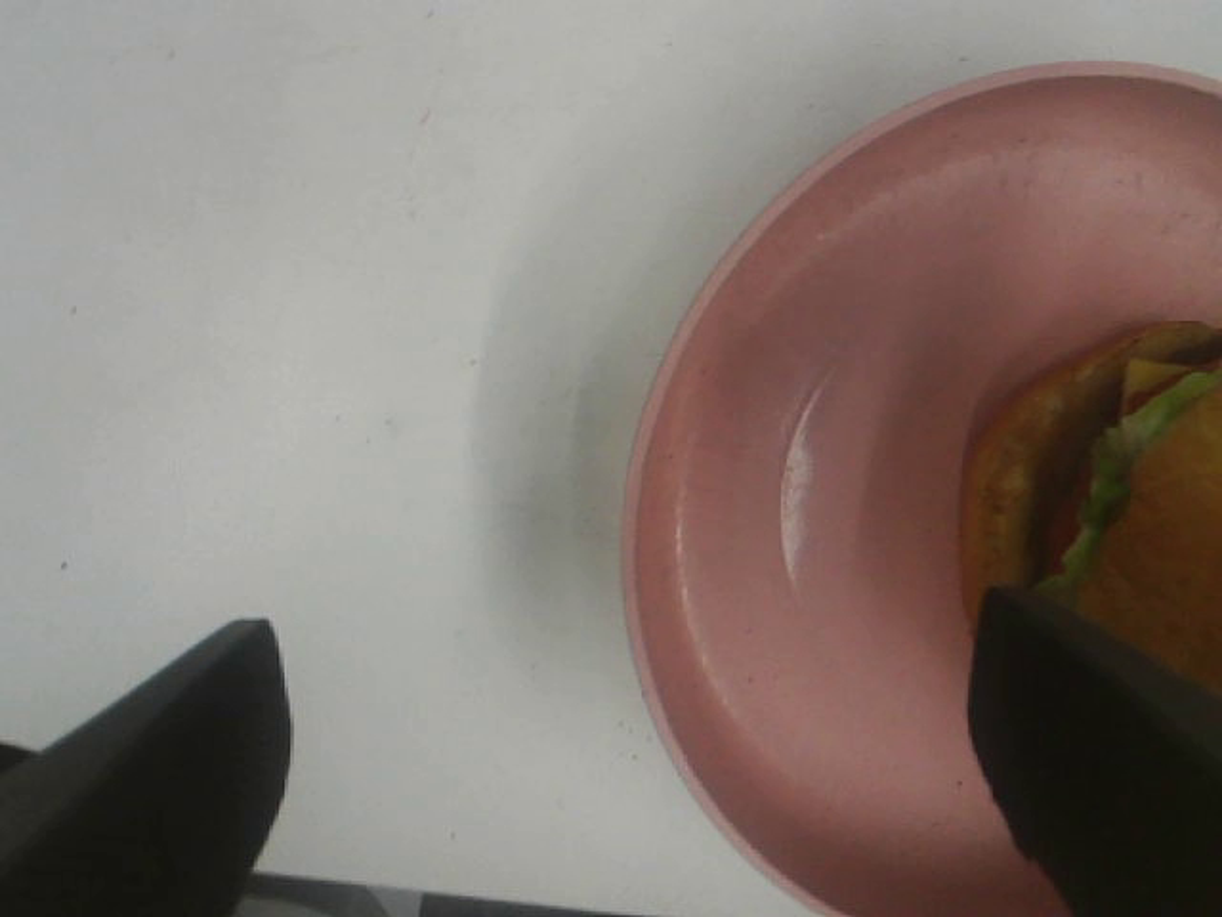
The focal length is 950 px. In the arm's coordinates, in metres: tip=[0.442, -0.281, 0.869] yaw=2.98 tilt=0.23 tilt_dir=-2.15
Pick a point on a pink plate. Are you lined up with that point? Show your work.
Pink plate: at (802, 575)
Spot straight below the gripper: (556, 474)
Gap right in the image ≈ 0.062 m
Gap up in the image ≈ -0.025 m
Image right, in the arm's axes = (cos(yaw), sin(yaw)) = (cos(2.98), sin(2.98)) = (-0.987, 0.161)
Image up, in the arm's axes = (-sin(yaw), cos(yaw)) = (-0.161, -0.987)
Move = gap right × image right + gap up × image up = 0.062 × (-0.987, 0.161) + (-0.025) × (-0.161, -0.987) = (-0.057, 0.035) m
Goal = tip + move = (0.442, -0.281) + (-0.057, 0.035) = (0.385, -0.246) m
Length of the move = √((-0.057)² + 0.035²) = 0.067 m
Lined up (within 0.02 m)? 0.067 ≥ 0.02, so no
